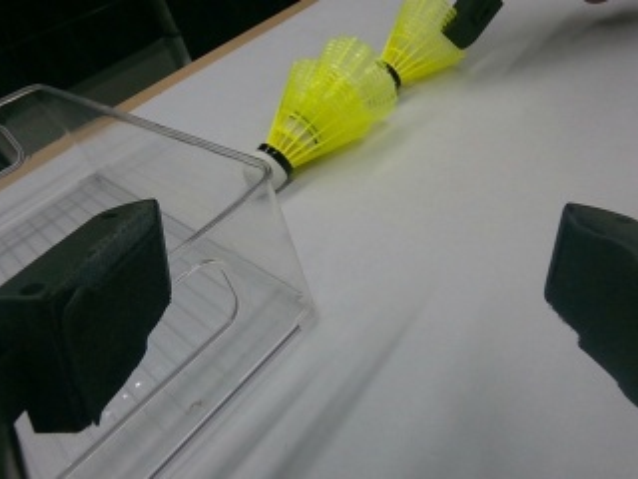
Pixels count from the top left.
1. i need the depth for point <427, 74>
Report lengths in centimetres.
35.4
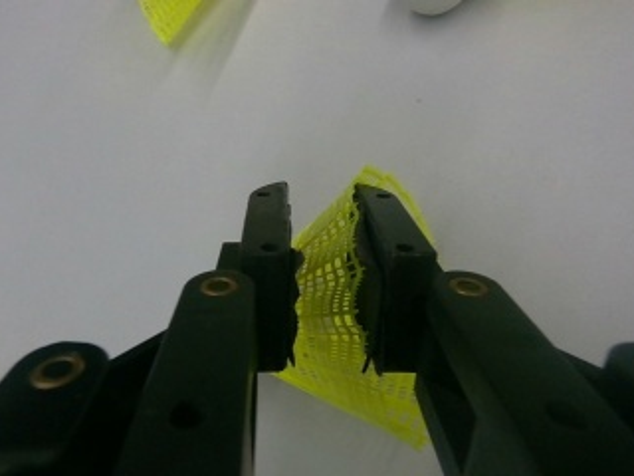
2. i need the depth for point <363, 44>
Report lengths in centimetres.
17.0
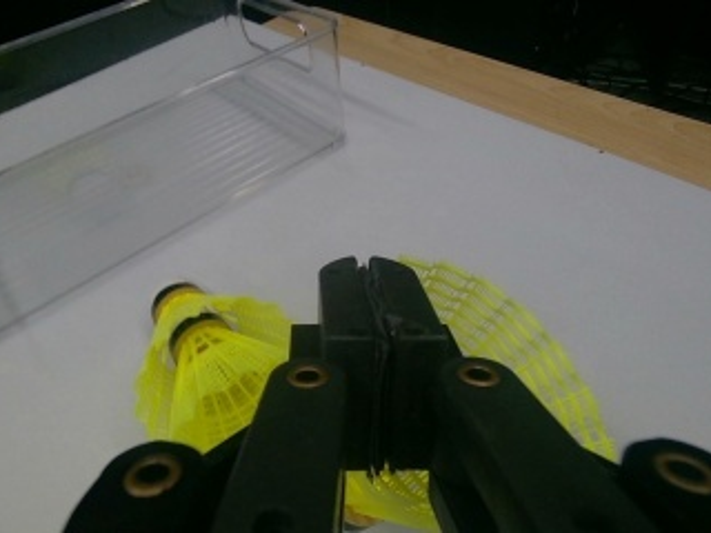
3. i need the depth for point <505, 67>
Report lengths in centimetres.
41.0
